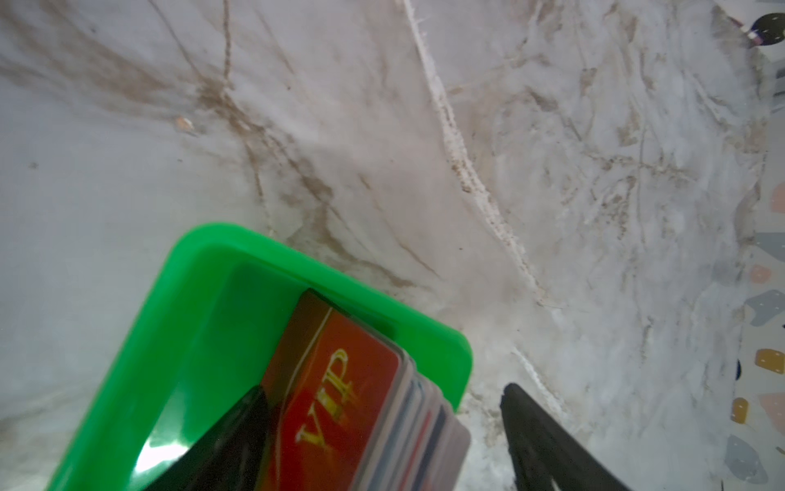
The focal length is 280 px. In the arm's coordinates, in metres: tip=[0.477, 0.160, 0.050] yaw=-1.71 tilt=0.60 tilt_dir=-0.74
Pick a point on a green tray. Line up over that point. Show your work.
Green tray: pixel (197, 350)
Spot straight below the gripper: (363, 365)
Offset right in the picture ≈ -0.063 m
Offset up in the picture ≈ 0.013 m
Picture right, in the arm's axes = (cos(yaw), sin(yaw)) = (cos(-1.71), sin(-1.71)) = (-0.139, -0.990)
Picture up, in the arm's axes = (-sin(yaw), cos(yaw)) = (0.990, -0.139)
Move = offset right × picture right + offset up × picture up = -0.063 × (-0.139, -0.990) + 0.013 × (0.990, -0.139) = (0.022, 0.061) m
New position = tip + move = (0.477, 0.160) + (0.022, 0.061) = (0.499, 0.221) m
Distance to move = √(0.022² + 0.061²) = 0.065 m
Lined up already (within 0.02 m)? 0.065 ≥ 0.02, so no
